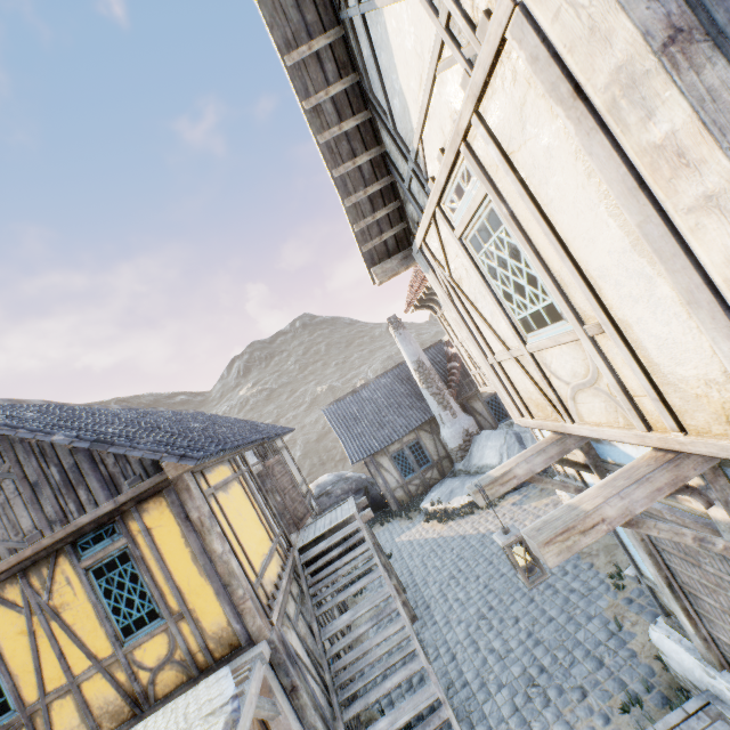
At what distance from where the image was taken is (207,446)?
20.4 feet

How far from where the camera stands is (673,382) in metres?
2.39

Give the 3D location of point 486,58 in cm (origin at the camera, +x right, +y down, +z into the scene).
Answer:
(77, -195, 232)

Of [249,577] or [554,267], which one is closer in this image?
[554,267]

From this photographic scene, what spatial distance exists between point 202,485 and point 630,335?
646cm

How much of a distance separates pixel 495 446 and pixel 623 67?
14.2m

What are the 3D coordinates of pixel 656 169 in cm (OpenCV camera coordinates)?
(144, -96, 180)

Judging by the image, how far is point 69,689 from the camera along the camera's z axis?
533 cm

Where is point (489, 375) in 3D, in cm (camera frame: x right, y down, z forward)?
(183, 16, 535)

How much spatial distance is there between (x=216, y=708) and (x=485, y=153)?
6.63m

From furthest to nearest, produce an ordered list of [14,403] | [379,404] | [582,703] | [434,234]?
1. [379,404]
2. [14,403]
3. [582,703]
4. [434,234]

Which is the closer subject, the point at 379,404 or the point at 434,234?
the point at 434,234

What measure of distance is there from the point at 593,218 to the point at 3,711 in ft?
30.7

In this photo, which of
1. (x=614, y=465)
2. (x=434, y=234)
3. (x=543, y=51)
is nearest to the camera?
(x=543, y=51)

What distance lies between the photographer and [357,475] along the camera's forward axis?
758 inches

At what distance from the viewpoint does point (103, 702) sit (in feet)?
17.6

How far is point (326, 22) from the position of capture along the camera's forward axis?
4219 mm

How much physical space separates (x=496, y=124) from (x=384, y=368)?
236 feet

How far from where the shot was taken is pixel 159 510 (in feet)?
19.0

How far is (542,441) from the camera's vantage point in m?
4.25

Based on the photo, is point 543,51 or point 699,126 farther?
point 543,51

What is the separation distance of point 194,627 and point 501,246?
678 cm

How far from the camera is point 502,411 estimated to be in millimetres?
17438
